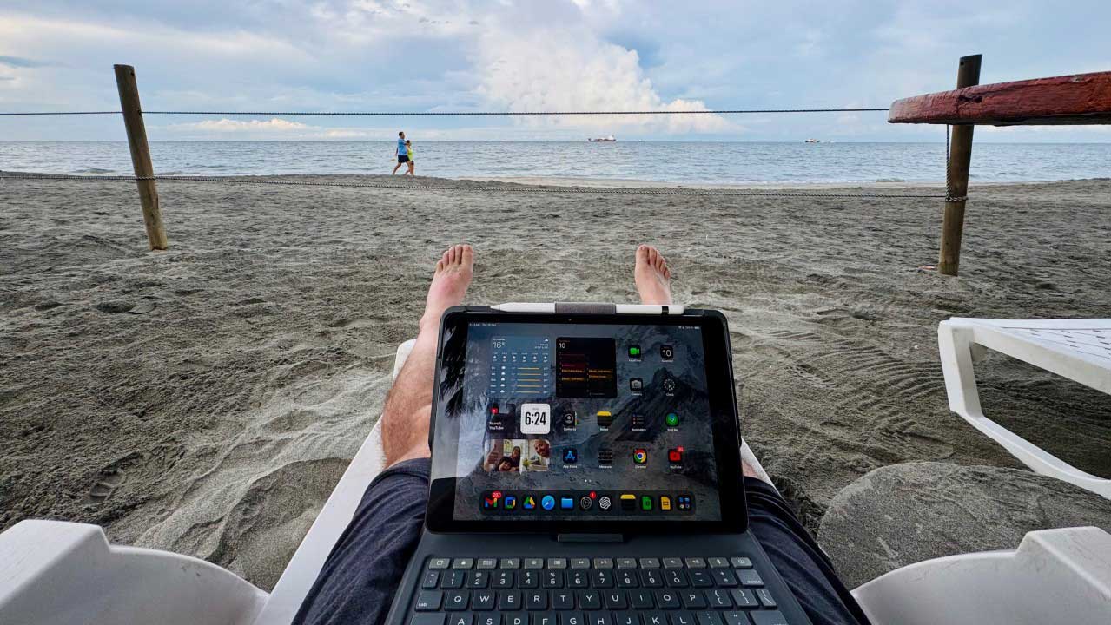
Question: I want to know how far the white stylus pen at pixel x=590, y=309 is from the tablet at pixel x=585, y=424. Use centimeters. Just the number.
Answer: 9.9

Question: How wide does the hand have to open to take the white stylus pen in centimeters? Just the number.
Answer: 0.8

Question: Which item takes up more length in the real world, the white stylus pen or the tablet?
Answer: tablet

Question: what is distance of the tablet to the camera
Use centimeters. Just the number.
Answer: 57.3

Question: Estimate the camera's range to the white stylus pen. Use centimeters. Just the number.
Answer: 59.4

